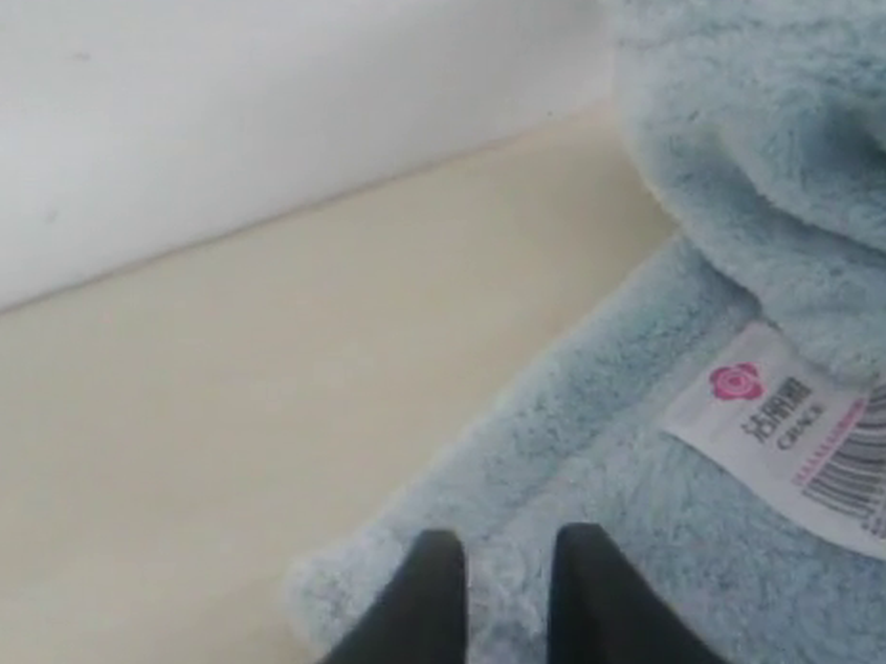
Is the towel at column 883, row 154 positioned left of the gripper?
A) Yes B) No
B) No
Which way in the image, up or down, should the robot move the towel at column 883, row 154 to put it at the label?
A) down B) up
A) down
As seen from the wrist camera, should the label be pushed left or right so that it lines up with the gripper?
A) right B) left
B) left
